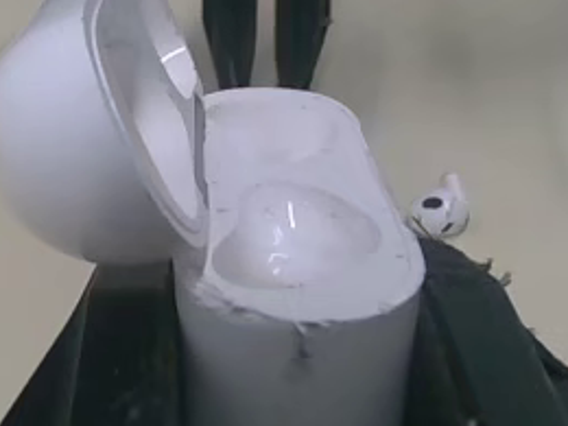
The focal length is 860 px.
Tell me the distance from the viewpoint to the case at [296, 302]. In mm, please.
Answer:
Approximately 67 mm.
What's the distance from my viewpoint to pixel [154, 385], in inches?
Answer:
Approximately 2.5 in.
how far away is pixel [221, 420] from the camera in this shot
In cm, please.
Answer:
Approximately 7.2 cm.
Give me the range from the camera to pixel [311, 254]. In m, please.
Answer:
Approximately 0.072 m.
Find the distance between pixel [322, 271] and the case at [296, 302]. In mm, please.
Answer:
Approximately 4 mm.
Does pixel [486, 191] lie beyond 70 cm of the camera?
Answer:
No.
